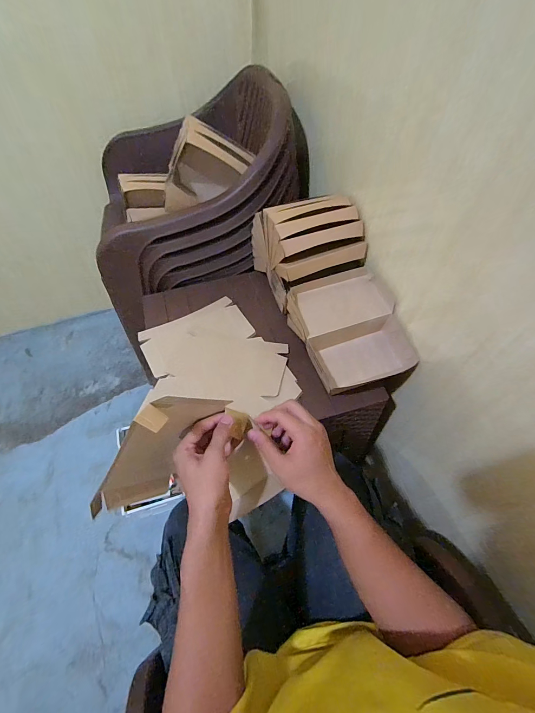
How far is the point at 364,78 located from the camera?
0.606 meters

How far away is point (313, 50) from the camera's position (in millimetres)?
740

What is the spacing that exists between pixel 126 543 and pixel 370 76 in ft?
4.426

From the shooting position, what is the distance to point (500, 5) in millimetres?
358

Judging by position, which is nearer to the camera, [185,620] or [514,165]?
[185,620]

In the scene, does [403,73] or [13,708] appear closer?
[403,73]

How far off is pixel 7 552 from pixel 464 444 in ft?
4.563

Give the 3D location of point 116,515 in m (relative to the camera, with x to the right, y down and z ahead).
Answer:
(-0.514, 0.540, 1.015)

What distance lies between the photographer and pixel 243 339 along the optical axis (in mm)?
704

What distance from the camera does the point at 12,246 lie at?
142.7 centimetres

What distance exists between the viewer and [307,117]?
0.817 meters

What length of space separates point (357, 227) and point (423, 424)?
0.431 m

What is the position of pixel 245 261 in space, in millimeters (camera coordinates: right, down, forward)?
(-61, -252, 858)

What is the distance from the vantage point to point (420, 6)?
46.4 cm

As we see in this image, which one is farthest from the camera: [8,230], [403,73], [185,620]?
[8,230]

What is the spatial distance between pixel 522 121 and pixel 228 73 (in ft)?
3.405

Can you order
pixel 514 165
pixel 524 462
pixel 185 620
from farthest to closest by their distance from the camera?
pixel 524 462, pixel 514 165, pixel 185 620

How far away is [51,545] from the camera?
99.2 cm

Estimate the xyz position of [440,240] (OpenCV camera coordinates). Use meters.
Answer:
(0.266, -0.178, 0.501)

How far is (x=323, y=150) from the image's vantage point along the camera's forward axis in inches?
30.73

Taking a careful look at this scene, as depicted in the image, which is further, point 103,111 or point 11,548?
point 103,111

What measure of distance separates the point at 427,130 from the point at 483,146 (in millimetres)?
110

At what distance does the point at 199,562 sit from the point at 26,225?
1.658 m
